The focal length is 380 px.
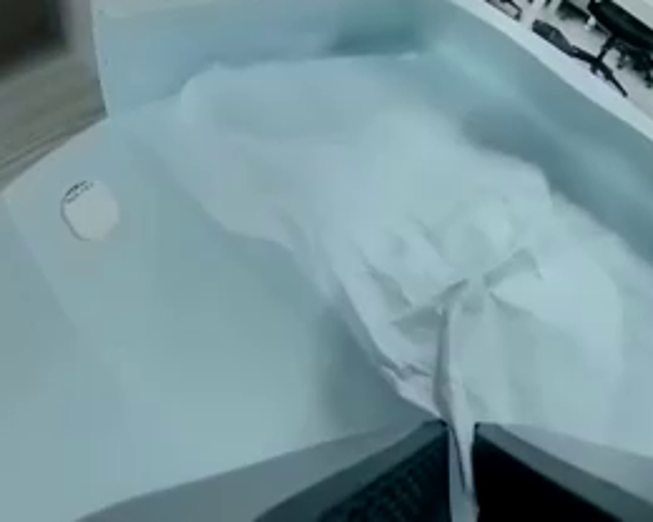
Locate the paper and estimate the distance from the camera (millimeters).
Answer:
[470,259], 152 millimeters

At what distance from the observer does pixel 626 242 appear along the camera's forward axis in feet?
0.532

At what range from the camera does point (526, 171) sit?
0.184 m

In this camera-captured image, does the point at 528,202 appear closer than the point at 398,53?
Yes

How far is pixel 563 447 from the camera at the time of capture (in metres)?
0.076

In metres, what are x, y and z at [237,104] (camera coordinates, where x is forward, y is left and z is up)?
(0.187, 0.047, 0.076)

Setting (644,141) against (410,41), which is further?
(410,41)

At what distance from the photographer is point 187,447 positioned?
11.4cm

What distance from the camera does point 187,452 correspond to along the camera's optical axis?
114 millimetres

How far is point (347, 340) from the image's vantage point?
0.144 meters

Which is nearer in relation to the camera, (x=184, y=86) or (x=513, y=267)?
(x=513, y=267)

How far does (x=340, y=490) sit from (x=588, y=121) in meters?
0.221

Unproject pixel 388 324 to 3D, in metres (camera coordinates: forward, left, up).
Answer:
(0.143, -0.023, -0.025)

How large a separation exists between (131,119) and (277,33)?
0.082m

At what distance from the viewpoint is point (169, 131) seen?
17.4 centimetres

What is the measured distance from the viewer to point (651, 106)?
2264 millimetres

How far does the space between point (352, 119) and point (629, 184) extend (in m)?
0.167

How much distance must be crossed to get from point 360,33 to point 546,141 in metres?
0.133
